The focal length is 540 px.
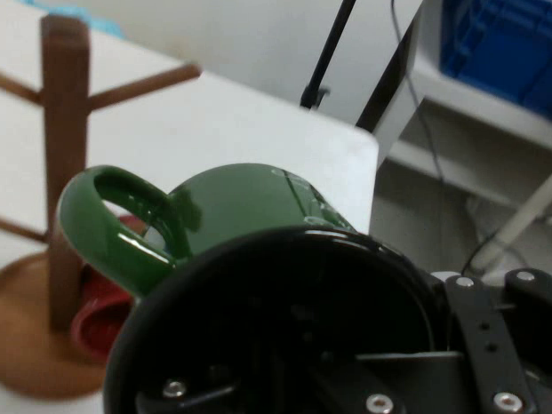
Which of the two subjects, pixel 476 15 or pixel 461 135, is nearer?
pixel 476 15

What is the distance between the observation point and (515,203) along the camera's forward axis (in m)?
1.308

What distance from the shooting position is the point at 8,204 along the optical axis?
21.26 inches

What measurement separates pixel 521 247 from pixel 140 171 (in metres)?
1.227

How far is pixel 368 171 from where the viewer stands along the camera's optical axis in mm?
727

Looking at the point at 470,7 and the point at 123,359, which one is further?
the point at 470,7

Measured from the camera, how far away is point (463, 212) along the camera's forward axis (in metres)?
1.543

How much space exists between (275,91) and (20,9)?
61.9 cm

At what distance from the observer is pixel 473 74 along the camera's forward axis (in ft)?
3.585

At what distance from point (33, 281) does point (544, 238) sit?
57.81 inches

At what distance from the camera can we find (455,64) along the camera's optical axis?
3.550ft

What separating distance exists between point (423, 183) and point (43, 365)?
4.282 feet

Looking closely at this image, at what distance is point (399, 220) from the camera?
1.449 meters

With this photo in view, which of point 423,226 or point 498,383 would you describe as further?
point 423,226

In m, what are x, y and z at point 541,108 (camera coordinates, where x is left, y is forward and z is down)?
(-0.546, 1.115, -0.202)

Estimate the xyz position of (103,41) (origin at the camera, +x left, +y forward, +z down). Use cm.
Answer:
(23.3, 73.2, -22.4)

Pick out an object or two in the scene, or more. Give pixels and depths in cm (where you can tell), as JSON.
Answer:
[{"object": "green mug", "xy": [232, 216]}, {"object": "red mug", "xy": [99, 317], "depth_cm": 43.2}, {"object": "mug tree", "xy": [63, 162], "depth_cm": 30.9}]

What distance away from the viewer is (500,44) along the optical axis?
103.8cm
